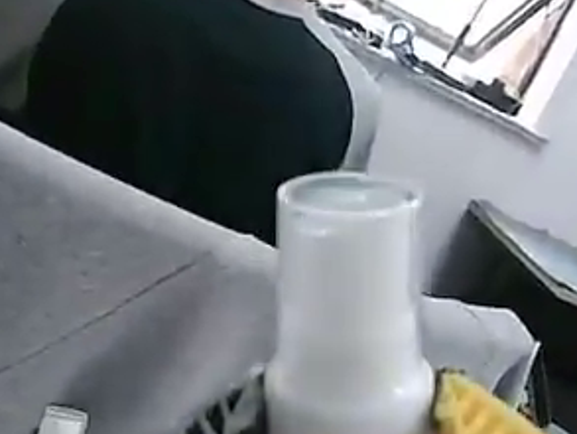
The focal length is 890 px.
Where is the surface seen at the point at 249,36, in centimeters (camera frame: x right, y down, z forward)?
(-3.7, -17.2, 85.5)

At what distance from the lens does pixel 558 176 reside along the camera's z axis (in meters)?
2.673

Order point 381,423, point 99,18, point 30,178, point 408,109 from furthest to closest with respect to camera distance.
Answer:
1. point 408,109
2. point 99,18
3. point 30,178
4. point 381,423

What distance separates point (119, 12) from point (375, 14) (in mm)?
1725

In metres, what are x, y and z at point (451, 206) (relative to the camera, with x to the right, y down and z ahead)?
(0.492, -0.032, 2.642)

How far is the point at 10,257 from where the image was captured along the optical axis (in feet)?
1.859

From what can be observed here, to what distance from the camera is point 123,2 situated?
0.818 metres

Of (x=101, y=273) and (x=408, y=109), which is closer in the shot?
(x=101, y=273)

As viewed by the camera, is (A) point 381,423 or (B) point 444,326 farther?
(B) point 444,326

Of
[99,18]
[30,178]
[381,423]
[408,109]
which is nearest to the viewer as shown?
[381,423]

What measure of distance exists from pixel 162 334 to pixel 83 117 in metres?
0.292

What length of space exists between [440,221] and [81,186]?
7.092 ft

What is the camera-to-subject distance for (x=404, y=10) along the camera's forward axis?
8.062 feet

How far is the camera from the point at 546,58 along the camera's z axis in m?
2.538

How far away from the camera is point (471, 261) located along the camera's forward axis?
269.4 cm

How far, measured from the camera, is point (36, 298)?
22.85 inches

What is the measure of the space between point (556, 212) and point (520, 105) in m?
0.368

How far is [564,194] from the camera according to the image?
2.694 metres

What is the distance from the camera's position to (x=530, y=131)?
2.592 meters

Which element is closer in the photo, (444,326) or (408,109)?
(444,326)

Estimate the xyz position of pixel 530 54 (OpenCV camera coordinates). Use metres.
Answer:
(0.707, -0.475, 2.548)

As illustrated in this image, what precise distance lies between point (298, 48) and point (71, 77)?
8.53 inches

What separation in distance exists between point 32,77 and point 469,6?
1862mm
